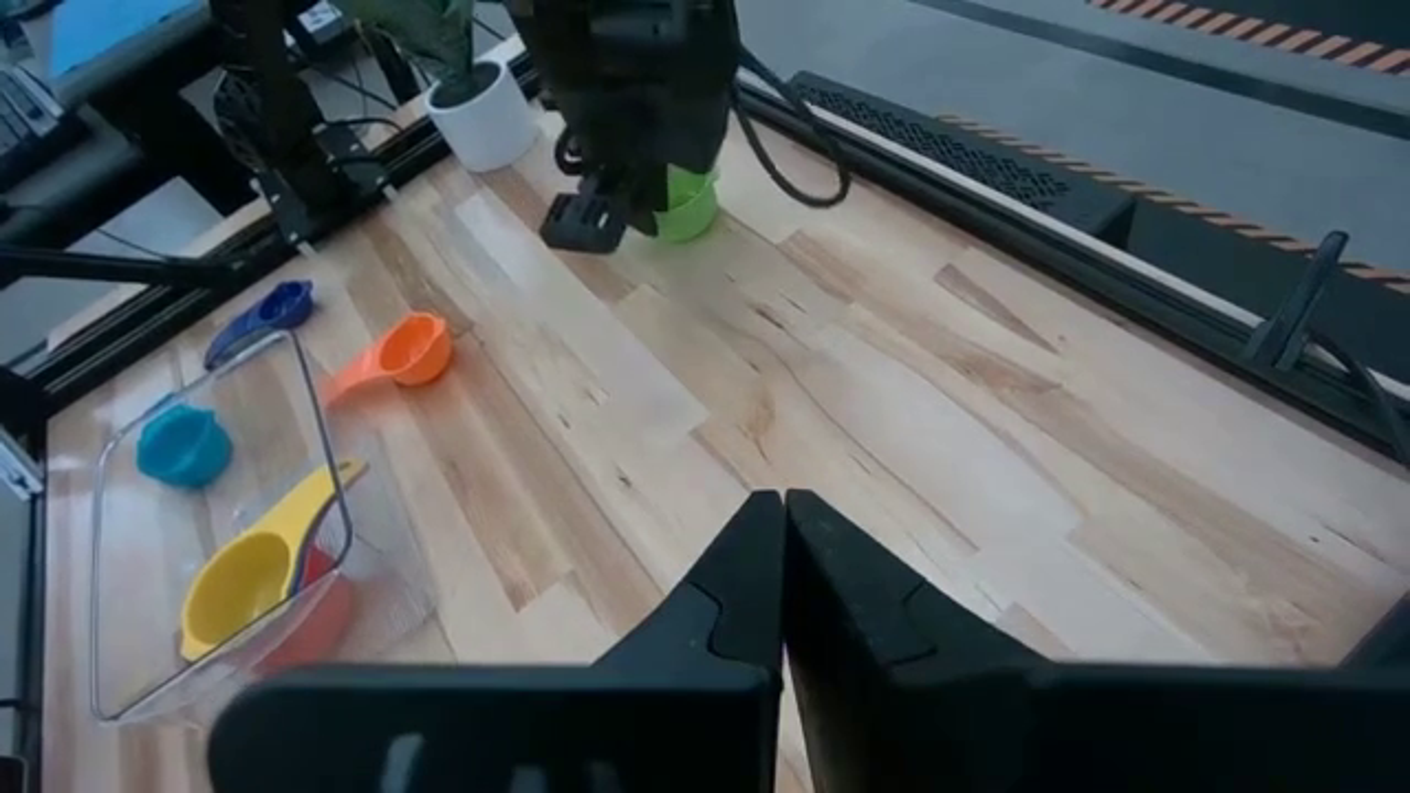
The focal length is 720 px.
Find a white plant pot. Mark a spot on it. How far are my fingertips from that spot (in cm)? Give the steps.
Where the fingertips would meet: pixel (782, 524), depth ≈ 10.9 cm
White plant pot: pixel (487, 124), depth ≈ 73.8 cm
Ahead = object depth − fingertip depth = 73.8 − 10.9 = 62.9 cm
Right of the fingertips ≈ -24.3 cm
Down from the fingertips ≈ -30.6 cm
Total distance = √(ahead² + right² + down²) = √(62.9² + (-24.3)² + (-30.6)²) = 74.0 cm
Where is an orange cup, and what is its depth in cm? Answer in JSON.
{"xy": [404, 360], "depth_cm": 60.3}
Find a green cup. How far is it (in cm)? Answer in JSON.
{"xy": [692, 205], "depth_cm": 58.5}
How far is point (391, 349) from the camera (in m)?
0.603
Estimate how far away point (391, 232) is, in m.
0.761
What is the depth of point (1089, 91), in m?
2.057
